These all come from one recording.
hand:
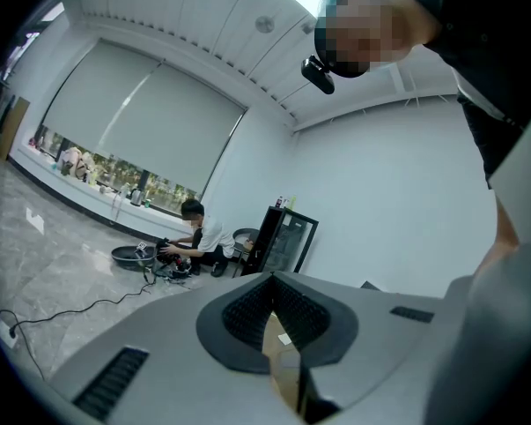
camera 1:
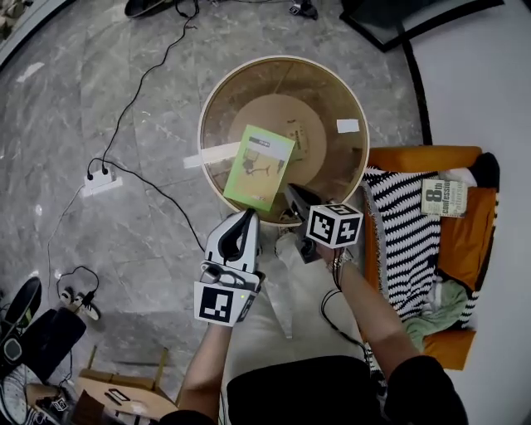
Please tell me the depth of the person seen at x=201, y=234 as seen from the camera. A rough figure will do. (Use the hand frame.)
1.3 metres.
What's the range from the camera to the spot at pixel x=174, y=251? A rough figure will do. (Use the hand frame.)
1.1 metres.
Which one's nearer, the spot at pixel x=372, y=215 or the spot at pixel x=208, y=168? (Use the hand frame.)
The spot at pixel x=372, y=215.
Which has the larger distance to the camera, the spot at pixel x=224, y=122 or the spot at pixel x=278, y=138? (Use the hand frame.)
The spot at pixel x=278, y=138.
